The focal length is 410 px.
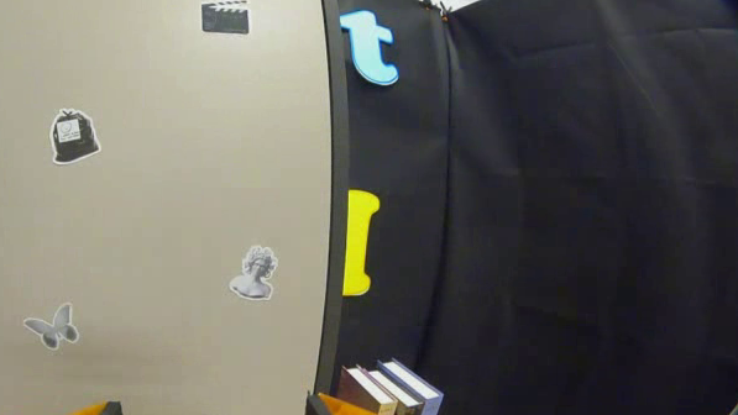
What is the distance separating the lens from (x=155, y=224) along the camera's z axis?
9.72 inches

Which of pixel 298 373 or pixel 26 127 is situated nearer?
pixel 26 127

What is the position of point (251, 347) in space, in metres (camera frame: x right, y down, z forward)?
(-0.086, 0.127, 0.285)

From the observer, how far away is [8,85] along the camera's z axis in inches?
7.44

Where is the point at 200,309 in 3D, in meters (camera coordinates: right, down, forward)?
(-0.121, 0.087, 0.264)

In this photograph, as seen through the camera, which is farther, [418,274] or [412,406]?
[418,274]

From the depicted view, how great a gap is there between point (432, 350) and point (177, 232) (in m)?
0.950

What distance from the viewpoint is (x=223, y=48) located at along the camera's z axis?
10.81 inches

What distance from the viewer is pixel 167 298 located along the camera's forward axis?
251mm

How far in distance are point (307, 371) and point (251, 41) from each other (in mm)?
318

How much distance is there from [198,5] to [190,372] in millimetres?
341

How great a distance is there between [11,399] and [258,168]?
301mm

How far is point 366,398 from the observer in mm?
520

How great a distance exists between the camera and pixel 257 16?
0.954 ft

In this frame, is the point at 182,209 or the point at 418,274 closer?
the point at 182,209

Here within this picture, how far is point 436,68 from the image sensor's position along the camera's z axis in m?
1.120

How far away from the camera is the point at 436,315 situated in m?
1.057

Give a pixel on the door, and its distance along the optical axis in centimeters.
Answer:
(152, 205), 24.6 centimeters
